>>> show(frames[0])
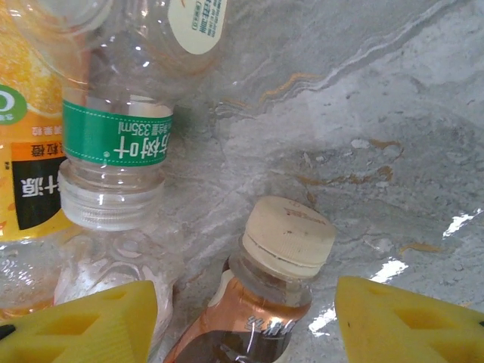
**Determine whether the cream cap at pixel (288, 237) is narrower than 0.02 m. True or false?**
False

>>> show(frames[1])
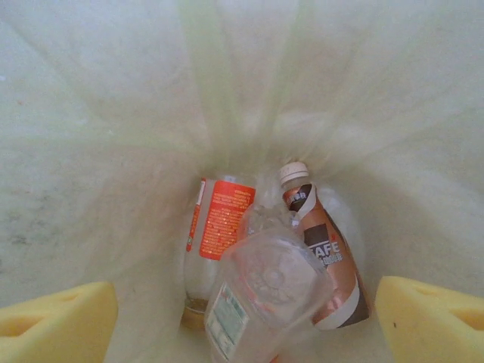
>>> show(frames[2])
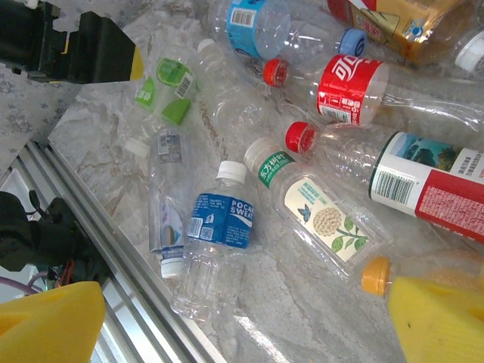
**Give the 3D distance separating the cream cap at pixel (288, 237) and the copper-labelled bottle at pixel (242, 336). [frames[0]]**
The distance is about 0.039 m.

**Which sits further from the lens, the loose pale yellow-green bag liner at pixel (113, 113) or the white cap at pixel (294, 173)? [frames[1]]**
Probably the white cap.

